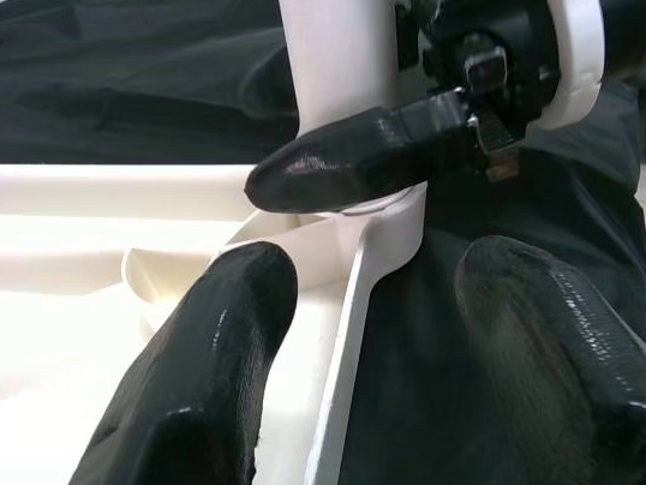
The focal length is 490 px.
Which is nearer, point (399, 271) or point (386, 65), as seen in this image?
point (386, 65)

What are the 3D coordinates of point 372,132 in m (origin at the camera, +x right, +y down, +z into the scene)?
(0.014, -0.031, 0.136)

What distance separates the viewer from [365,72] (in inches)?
5.99

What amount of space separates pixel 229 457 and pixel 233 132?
0.241 m

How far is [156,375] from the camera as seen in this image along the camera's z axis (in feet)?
0.203

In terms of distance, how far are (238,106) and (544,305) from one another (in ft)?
0.870

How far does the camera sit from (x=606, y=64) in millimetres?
139

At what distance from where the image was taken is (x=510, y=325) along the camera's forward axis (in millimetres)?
76

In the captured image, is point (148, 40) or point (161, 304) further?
point (148, 40)

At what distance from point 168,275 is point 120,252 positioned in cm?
2.4

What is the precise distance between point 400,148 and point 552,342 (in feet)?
0.266

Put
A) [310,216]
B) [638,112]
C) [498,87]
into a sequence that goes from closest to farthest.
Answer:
[498,87] < [310,216] < [638,112]

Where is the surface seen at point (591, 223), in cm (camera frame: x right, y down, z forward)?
(11.6, -0.8, 20.7)

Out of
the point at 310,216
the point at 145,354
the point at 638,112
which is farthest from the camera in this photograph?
the point at 638,112

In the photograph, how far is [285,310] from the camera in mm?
95

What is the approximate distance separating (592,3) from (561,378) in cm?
11.0

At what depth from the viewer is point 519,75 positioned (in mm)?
134

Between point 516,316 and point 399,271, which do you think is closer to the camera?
point 516,316

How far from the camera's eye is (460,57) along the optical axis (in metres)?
0.134

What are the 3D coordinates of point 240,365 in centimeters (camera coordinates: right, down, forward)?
(-1.1, 1.6, 6.6)

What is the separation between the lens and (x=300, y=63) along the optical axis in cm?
15.6

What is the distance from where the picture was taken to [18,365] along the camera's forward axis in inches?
6.99

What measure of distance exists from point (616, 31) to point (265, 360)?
0.430 feet
